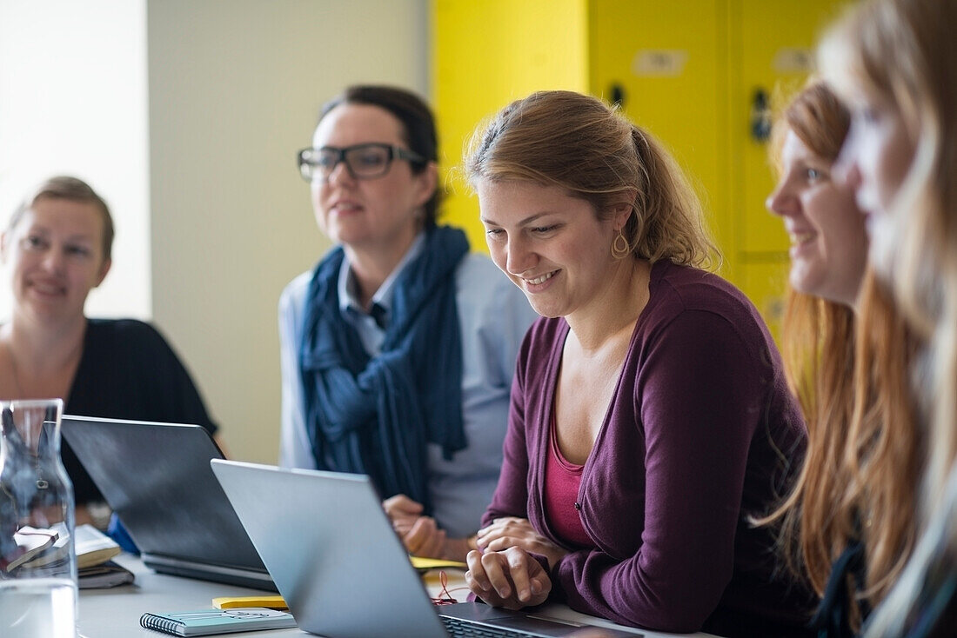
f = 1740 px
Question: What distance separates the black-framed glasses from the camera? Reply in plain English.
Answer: I'd estimate 6.5 ft.

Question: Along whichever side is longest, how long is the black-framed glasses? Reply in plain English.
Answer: Best guess, 0.5 ft.

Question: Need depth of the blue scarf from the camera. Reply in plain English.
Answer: The camera is 6.4 ft from the blue scarf.

